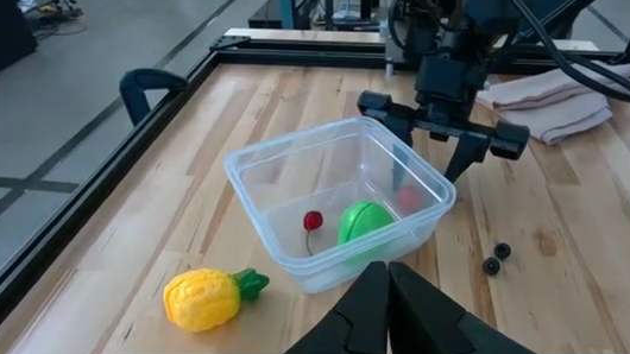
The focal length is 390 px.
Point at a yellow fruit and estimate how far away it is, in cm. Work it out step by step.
Position in the image: (206, 294)
Edges: (215, 270), (215, 326)
Size in pixels = 326 - 270 = 56 px
Real size ≈ 4.3 cm
Distance from the camera = focal length · real size / size in pixels = 390 · 4.3 / 56 = 29.9 cm
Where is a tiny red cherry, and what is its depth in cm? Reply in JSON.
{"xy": [314, 217], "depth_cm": 38.6}
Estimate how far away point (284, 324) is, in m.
0.314
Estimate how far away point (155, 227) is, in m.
0.394
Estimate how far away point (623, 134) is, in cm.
52.6
